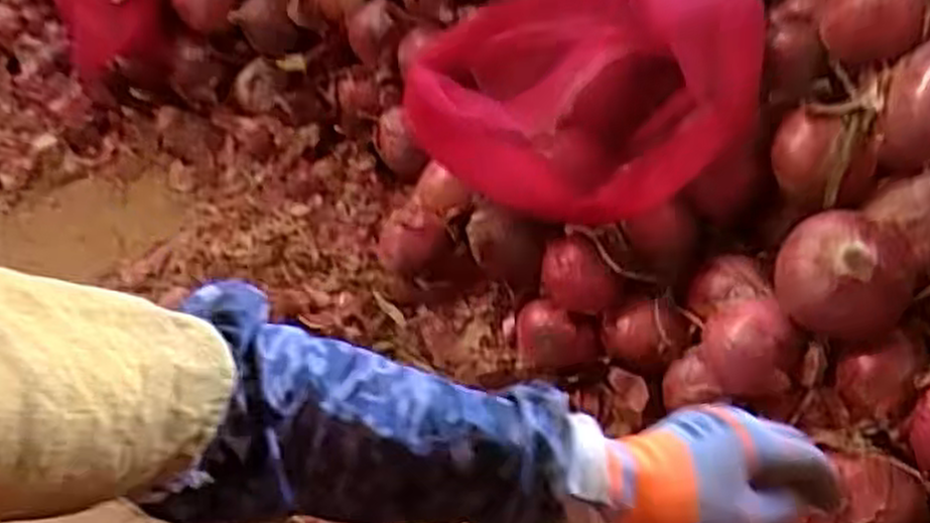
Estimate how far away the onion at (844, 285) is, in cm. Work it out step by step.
Edge pixels: (773, 276), (915, 276)
Real span ≈ 10.1 cm
Span in the image = 915 − 773 = 142 px
Focal length ≈ 810 px
Depth = focal length × real span ÷ span in the image = 810 × 10.1 ÷ 142 = 57.6 cm
